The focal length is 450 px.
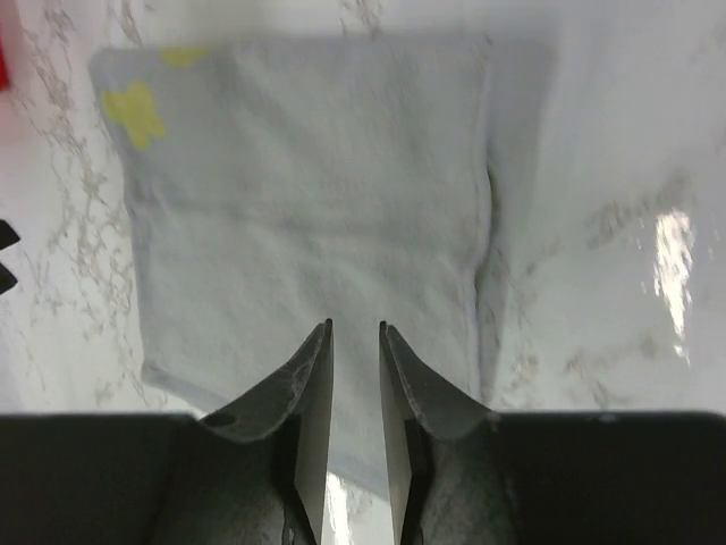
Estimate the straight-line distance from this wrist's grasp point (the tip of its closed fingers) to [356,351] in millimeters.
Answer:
100

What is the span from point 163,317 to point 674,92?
322mm

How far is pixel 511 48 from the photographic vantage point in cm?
17.6

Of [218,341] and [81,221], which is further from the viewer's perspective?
[81,221]

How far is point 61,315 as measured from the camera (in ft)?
1.313

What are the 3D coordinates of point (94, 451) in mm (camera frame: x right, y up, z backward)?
(-20, -13, -33)

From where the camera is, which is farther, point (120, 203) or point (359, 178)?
point (120, 203)

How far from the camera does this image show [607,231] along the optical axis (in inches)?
6.85

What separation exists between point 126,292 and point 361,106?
0.243 m

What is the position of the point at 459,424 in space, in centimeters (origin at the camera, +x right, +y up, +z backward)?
(1.6, -2.4, -7.1)

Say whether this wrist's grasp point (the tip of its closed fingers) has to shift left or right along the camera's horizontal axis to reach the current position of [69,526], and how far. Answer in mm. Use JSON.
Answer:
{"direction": "left", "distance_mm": 18}

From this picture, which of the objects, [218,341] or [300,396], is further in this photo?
[218,341]

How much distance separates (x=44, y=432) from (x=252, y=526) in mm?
32

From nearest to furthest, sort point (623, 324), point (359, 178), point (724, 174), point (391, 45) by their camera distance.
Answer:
point (724, 174) → point (623, 324) → point (391, 45) → point (359, 178)

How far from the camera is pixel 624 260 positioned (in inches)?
6.82

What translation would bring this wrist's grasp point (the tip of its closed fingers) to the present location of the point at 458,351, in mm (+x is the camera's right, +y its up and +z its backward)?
(50, -17, -67)

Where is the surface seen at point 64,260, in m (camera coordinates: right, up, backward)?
(-0.255, 0.011, -0.377)

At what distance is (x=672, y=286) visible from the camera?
16.8 cm

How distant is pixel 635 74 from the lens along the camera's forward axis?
158 millimetres

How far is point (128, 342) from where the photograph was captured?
35.6cm

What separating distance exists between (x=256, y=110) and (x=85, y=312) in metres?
0.257

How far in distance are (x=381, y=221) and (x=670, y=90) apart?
0.126m

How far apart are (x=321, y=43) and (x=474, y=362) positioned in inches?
6.78

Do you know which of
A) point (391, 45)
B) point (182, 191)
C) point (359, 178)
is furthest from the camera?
point (182, 191)

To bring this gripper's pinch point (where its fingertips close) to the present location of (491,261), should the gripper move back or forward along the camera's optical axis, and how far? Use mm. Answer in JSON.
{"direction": "forward", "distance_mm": 50}

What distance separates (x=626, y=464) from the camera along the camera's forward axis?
32 millimetres

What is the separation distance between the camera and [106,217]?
0.334 m
